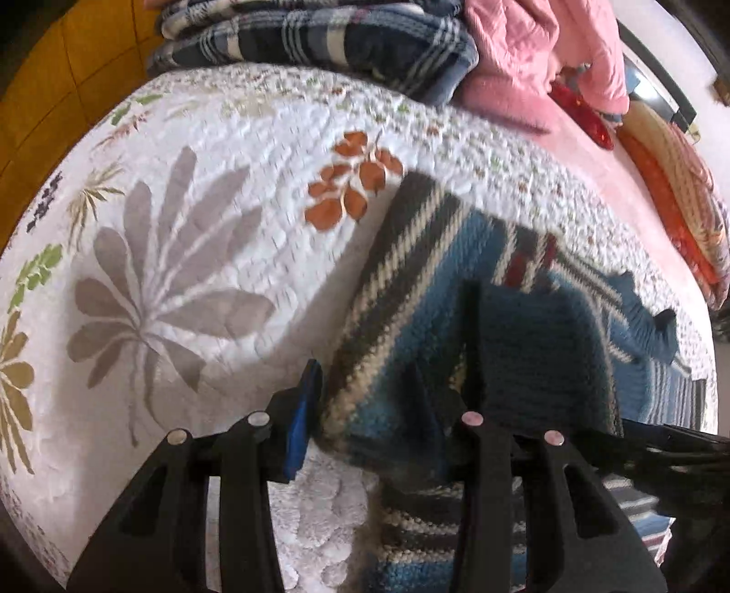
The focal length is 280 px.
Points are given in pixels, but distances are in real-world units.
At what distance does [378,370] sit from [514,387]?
0.071 meters

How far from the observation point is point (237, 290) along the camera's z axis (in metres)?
0.137

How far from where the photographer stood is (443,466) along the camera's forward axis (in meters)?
0.066

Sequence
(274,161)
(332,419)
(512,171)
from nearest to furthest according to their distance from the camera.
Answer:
1. (332,419)
2. (274,161)
3. (512,171)

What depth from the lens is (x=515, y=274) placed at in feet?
0.528

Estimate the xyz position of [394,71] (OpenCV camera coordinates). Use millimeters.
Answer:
(30, -233, 216)

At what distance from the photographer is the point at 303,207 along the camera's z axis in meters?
0.162

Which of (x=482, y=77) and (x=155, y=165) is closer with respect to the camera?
(x=155, y=165)

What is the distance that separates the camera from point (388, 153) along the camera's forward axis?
0.633ft

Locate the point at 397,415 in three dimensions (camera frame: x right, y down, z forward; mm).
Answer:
(13, 49, 111)

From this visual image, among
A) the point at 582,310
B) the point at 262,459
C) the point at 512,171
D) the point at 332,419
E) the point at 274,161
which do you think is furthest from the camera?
the point at 512,171

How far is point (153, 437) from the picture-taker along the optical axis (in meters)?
0.097

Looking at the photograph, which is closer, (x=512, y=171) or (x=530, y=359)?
(x=530, y=359)

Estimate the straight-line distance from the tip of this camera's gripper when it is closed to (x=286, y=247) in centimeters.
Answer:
8.0

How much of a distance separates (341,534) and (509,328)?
13.9 centimetres

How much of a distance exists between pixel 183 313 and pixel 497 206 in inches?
9.26

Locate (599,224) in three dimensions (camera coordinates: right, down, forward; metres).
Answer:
(0.284, -0.091, 0.243)

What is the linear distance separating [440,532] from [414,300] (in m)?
0.122

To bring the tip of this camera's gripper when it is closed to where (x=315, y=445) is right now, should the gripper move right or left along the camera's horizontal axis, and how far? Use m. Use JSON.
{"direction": "left", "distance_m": 0.023}

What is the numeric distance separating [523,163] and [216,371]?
323mm

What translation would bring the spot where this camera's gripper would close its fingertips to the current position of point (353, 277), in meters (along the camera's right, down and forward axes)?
(-0.006, -0.047, 0.022)

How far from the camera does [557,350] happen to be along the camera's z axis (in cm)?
13.1

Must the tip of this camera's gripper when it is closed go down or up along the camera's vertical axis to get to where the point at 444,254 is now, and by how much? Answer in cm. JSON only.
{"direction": "up", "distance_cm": 6.1}

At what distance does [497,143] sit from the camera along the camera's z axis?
0.241 meters

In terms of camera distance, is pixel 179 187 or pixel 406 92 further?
pixel 406 92

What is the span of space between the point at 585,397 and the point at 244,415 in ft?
0.581

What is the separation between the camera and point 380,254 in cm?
15.1
